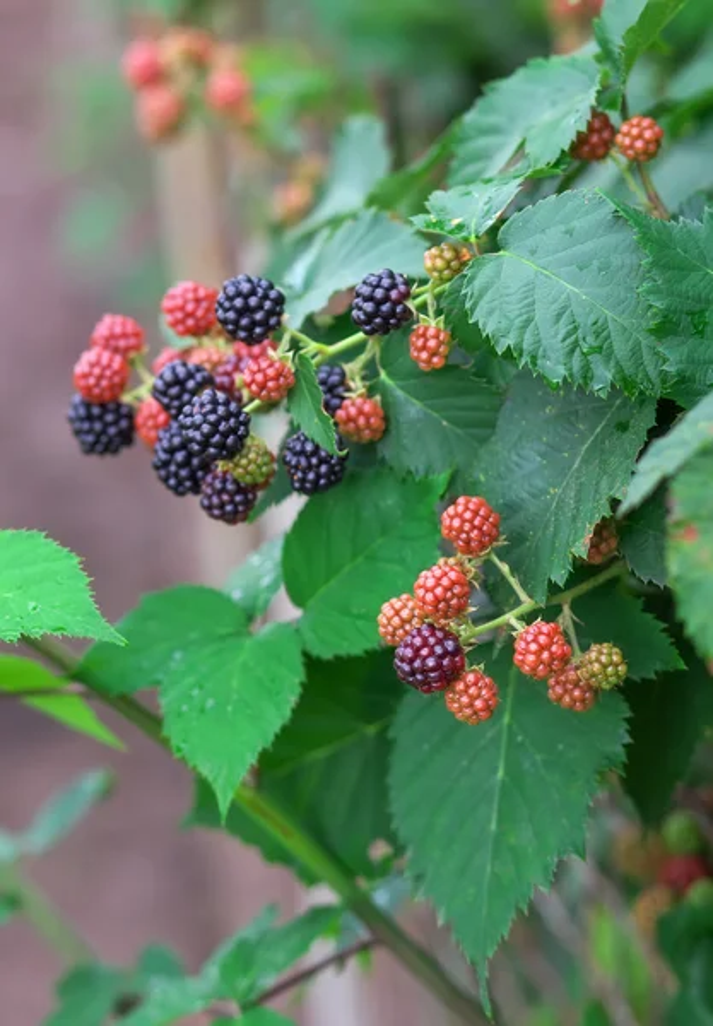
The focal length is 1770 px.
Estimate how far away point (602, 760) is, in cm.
52.0
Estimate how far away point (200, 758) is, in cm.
53.1
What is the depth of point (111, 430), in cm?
57.3
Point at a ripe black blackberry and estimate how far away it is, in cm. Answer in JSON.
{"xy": [176, 462], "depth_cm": 52.9}
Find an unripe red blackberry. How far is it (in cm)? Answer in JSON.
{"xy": [430, 659], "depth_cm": 48.7}
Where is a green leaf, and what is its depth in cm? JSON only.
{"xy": [496, 799], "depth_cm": 53.4}
